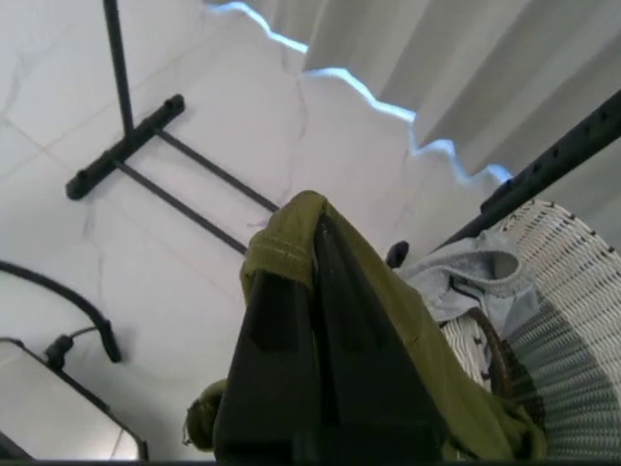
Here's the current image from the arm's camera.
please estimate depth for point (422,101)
1.303 metres.
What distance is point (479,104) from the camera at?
1.179 metres.
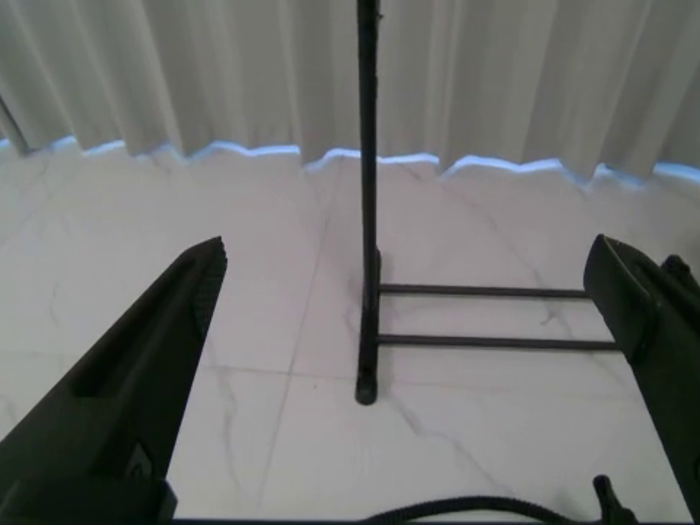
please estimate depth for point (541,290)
1.039 metres.
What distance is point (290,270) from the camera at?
1.128 metres.
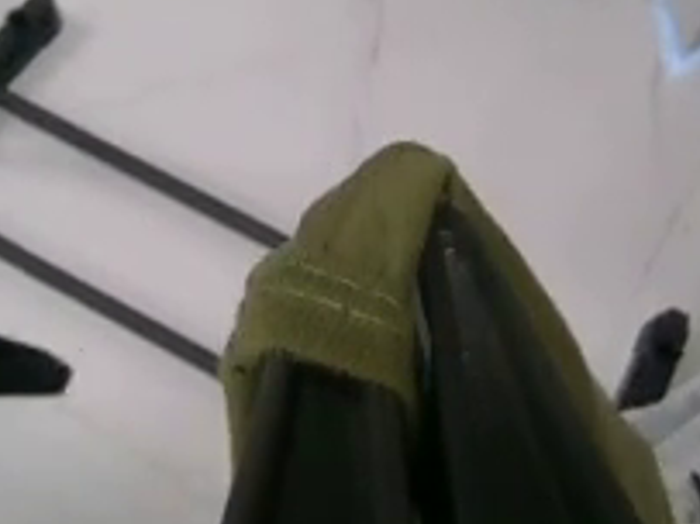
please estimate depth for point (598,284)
1.126 metres.
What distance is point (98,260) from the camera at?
1.050 metres.
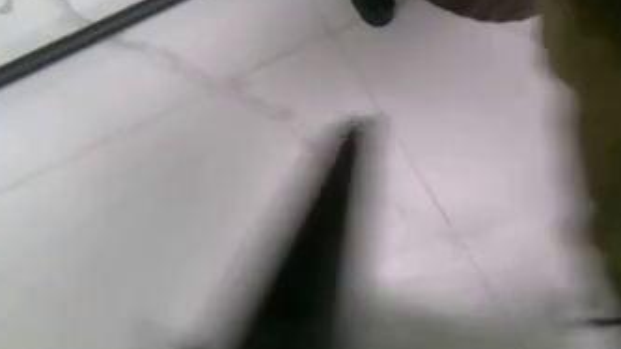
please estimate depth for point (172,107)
0.686 metres.
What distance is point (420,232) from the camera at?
0.687 metres.
